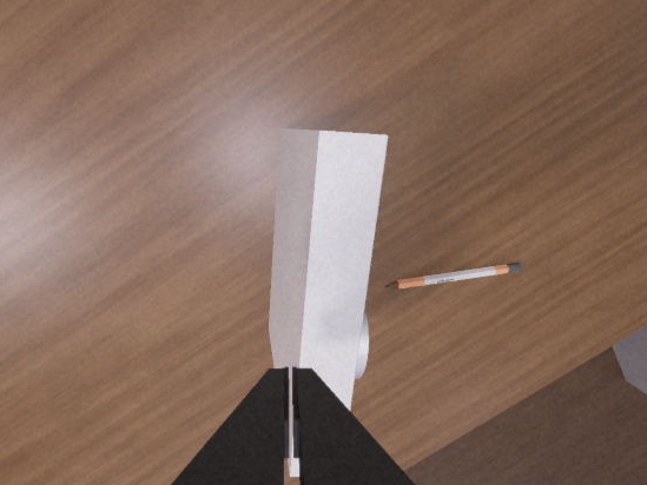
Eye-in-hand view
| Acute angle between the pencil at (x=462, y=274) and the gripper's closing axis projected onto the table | 5 deg |
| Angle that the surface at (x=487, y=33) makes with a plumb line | 90 deg |
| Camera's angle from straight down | 20 deg |
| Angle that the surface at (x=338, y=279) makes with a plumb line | 90 deg |
